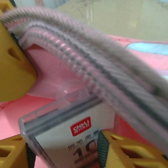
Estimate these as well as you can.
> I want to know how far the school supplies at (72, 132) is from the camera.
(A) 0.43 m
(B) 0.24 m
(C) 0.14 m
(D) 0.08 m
(D) 0.08 m
